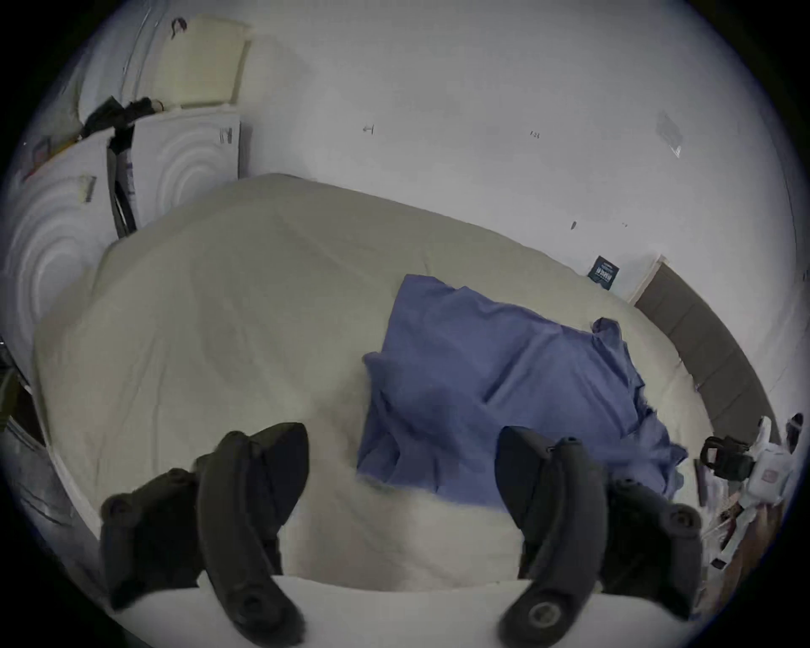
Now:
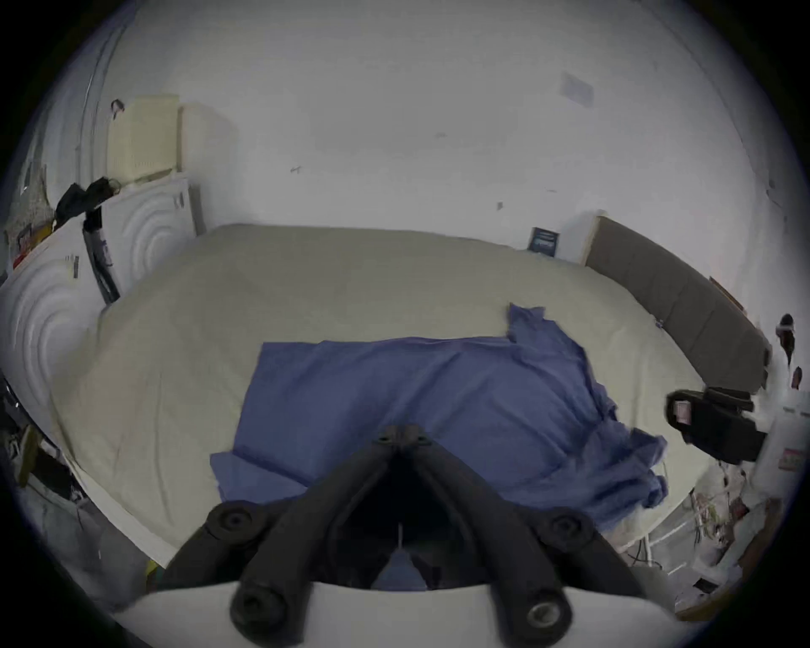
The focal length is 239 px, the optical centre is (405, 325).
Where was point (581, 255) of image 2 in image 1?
[633, 295]
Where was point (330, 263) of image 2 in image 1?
[405, 243]
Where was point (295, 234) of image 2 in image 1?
[356, 199]
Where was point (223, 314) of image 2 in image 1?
[268, 279]
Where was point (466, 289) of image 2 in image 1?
[552, 313]
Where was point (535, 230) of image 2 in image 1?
[600, 260]
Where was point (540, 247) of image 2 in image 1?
[599, 277]
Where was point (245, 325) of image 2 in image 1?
[301, 302]
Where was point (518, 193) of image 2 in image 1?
[593, 217]
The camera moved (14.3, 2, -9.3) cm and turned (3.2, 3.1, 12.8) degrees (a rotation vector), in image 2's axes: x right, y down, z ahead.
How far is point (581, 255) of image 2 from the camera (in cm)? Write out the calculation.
In image 1: (633, 295)
Lens distortion: too large to triangulate
Depth by eye ≈ 111.9 cm
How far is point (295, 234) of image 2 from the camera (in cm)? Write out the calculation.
In image 1: (356, 199)
Lens distortion: too large to triangulate
Depth by eye ≈ 85.7 cm
